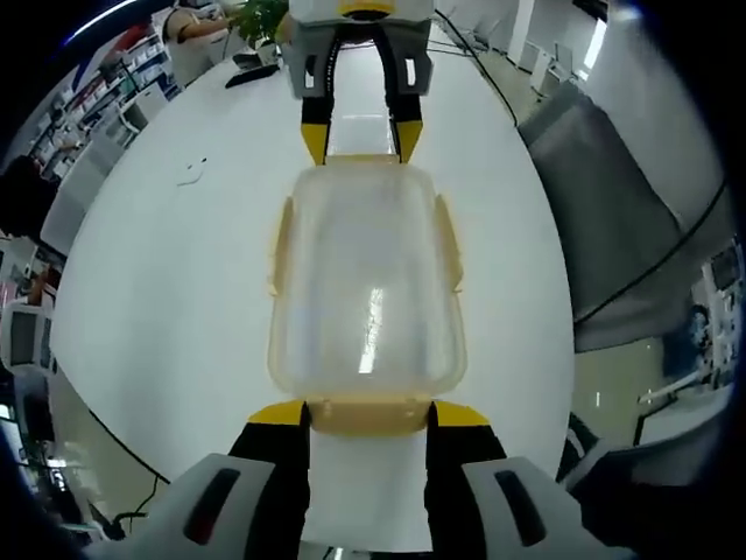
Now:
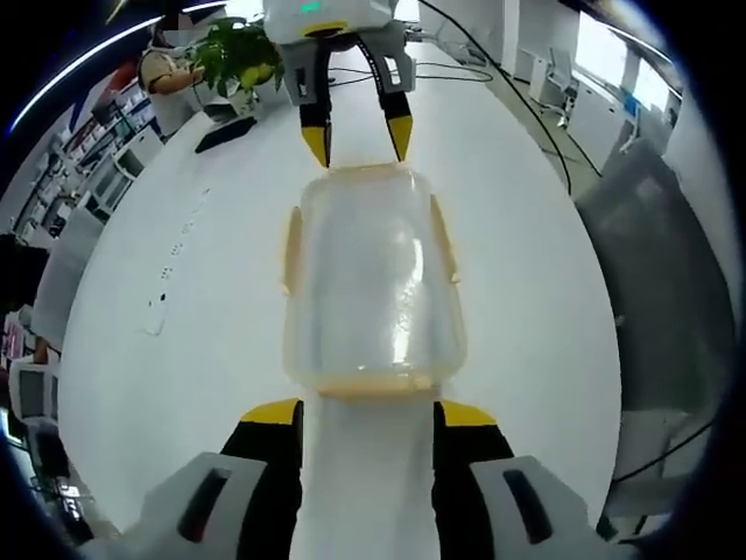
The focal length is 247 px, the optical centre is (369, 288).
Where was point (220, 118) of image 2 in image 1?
[246, 65]
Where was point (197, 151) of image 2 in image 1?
[226, 87]
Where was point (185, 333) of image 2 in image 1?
[222, 177]
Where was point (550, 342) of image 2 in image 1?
[481, 184]
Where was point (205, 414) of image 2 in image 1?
[229, 219]
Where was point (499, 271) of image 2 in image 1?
[445, 146]
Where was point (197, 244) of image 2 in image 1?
[236, 133]
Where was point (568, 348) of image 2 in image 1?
[497, 191]
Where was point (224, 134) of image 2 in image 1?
[250, 76]
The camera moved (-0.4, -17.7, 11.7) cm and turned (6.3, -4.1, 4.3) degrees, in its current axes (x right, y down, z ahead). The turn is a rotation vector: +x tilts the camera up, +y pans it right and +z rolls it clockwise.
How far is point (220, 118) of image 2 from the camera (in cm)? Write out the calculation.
Match in image 1: (246, 65)
Lens distortion: too large to triangulate
Depth by eye ~ 49.8 cm
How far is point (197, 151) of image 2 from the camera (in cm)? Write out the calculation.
Match in image 1: (226, 87)
Lens distortion: too large to triangulate
Depth by eye ~ 44.8 cm
